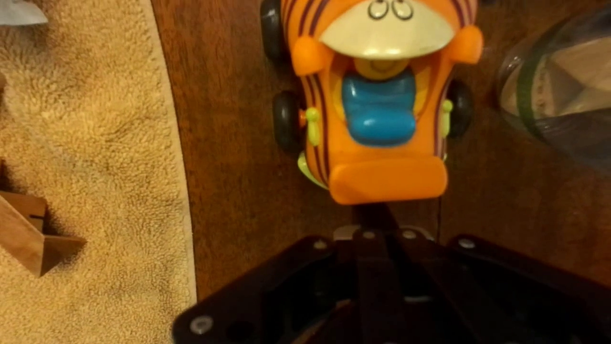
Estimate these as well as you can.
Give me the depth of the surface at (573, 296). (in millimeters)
95 millimeters
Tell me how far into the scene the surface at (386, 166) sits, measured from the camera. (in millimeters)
126 millimeters
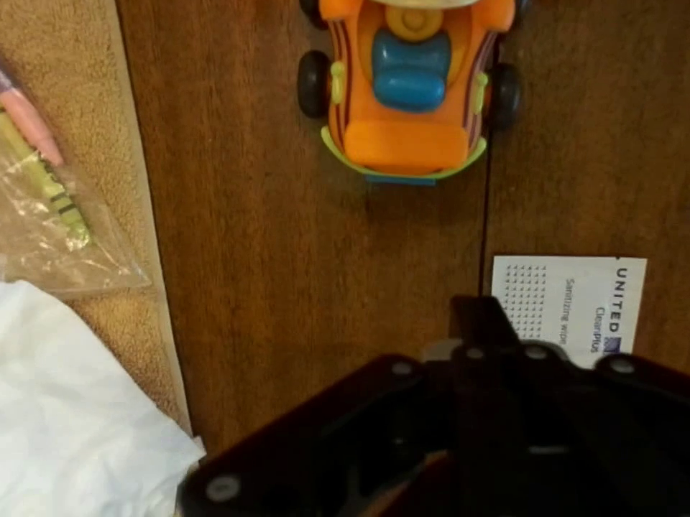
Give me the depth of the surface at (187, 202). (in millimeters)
276 millimeters
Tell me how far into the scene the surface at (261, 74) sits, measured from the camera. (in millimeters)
257 millimeters
